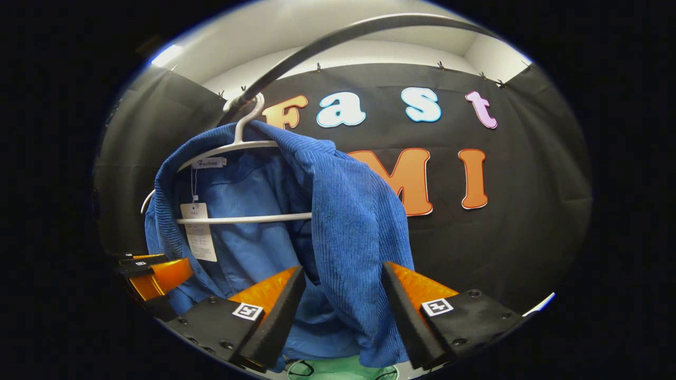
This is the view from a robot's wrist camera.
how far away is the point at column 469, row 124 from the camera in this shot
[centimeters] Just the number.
62.4
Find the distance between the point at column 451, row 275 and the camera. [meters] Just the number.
0.642
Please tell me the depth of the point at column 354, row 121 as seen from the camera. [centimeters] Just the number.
72.5
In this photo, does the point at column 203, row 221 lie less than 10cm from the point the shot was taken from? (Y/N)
N.
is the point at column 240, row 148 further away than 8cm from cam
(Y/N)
Y.
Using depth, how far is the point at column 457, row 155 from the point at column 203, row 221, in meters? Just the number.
0.927
